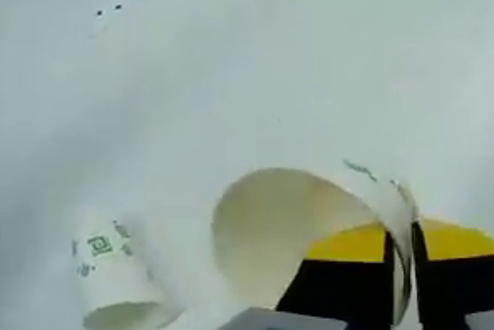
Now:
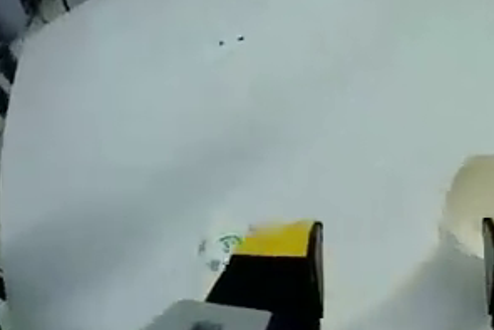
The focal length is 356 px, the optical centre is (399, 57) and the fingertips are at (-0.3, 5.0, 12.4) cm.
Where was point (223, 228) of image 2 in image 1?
[93, 228]
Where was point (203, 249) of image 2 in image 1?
[76, 252]
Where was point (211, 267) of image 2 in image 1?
[82, 271]
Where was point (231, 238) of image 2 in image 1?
[98, 240]
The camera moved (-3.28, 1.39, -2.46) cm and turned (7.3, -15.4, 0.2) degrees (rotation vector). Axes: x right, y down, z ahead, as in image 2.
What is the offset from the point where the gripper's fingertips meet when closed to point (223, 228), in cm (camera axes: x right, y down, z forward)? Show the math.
In image 1: (93, 228)
Lens distortion: too large to triangulate
Depth by eye ~ 22.0 cm
Right of the camera ~ -13.1 cm
Down from the camera ~ 12.8 cm
Offset = (right, down, depth) - fingertips = (-13.1, 12.8, 22.0) - (-0.3, 5.0, 12.4) = (-12.8, 7.8, 9.6) cm
Would the fingertips close on that exact spot? no
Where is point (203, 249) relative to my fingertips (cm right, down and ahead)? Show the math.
In image 1: (76, 252)
Lens distortion: too large to triangulate
Depth by eye ~ 20.2 cm
Right of the camera ~ -14.2 cm
Down from the camera ~ 14.0 cm
Offset = (right, down, depth) - fingertips = (-14.2, 14.0, 20.2) - (-0.3, 5.0, 12.4) = (-13.9, 9.0, 7.8) cm
Would the fingertips close on that exact spot? no
